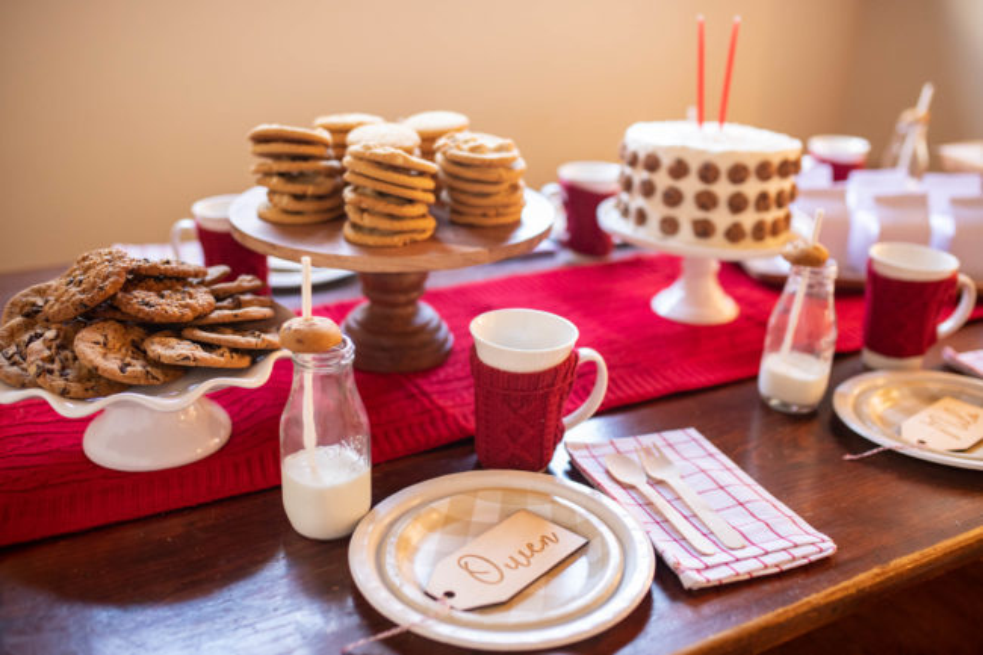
Query: I want to know how far the white dinner plate at pixel x=499, y=501 is from the camera.
[a] 52.0 centimetres
[b] 91.7 centimetres
[c] 29.5 centimetres
[d] 161.4 centimetres
Result: [b]
Query: Depth reading at the plaid napkin at pixel x=720, y=495?
[a] 45.7 centimetres
[b] 197.7 centimetres
[c] 410.9 centimetres
[d] 95.1 centimetres
Result: [d]
Query: How far is the white paper straw at pixel x=307, y=386 located from the white dinner plate at pixel x=499, y=501?
[a] 33.5 centimetres
[b] 17.7 centimetres
Result: [b]
